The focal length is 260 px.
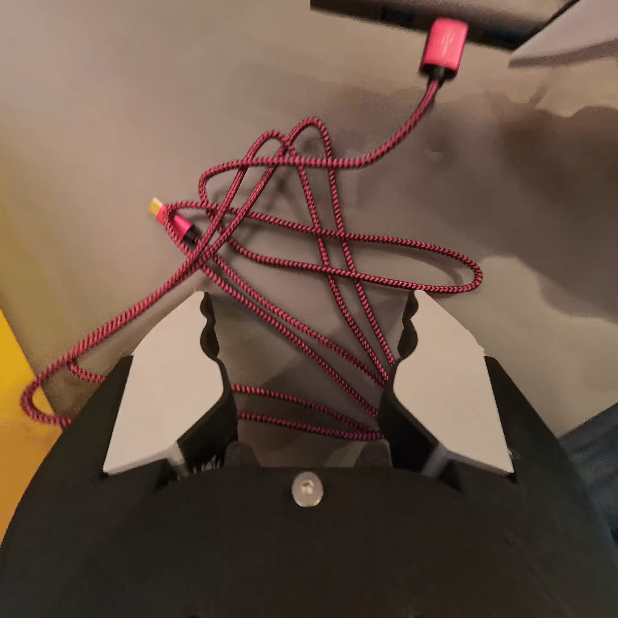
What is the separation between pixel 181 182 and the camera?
0.457ft

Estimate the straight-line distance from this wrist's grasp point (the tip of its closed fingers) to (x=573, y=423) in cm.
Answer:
16.5

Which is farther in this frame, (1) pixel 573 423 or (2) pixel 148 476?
(1) pixel 573 423

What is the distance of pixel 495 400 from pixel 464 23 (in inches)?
5.41

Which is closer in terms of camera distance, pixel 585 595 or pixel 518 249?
pixel 585 595

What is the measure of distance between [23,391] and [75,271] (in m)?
0.063

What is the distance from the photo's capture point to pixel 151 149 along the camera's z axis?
13.9 centimetres

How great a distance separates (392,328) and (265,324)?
0.228 feet

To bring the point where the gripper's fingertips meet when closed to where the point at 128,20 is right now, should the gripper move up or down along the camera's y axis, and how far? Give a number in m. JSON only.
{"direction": "up", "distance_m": 0.143}

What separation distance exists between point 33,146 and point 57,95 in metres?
0.030

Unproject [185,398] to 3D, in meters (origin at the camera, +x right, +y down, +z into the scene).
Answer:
(-0.034, 0.024, 0.071)

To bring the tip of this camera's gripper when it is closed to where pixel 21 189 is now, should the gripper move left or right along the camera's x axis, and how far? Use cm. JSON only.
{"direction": "left", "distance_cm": 15.2}

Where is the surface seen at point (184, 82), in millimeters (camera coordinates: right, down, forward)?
(-67, -121, 139)

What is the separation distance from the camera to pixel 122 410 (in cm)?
6.7

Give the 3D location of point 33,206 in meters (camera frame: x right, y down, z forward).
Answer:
(-0.146, -0.054, 0.137)

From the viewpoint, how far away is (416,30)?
0.106 m

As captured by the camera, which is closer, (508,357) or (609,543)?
(609,543)

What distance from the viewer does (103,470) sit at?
0.182 feet

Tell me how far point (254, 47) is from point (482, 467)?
0.205 metres

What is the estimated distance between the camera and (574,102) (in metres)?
0.144

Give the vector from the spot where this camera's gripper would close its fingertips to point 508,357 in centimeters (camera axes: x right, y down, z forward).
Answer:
(11.1, 3.7, 0.1)

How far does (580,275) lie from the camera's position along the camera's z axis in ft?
0.474

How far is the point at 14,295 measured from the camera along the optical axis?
137 mm

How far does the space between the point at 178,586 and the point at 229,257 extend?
12.5cm

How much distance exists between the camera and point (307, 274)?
0.463 ft
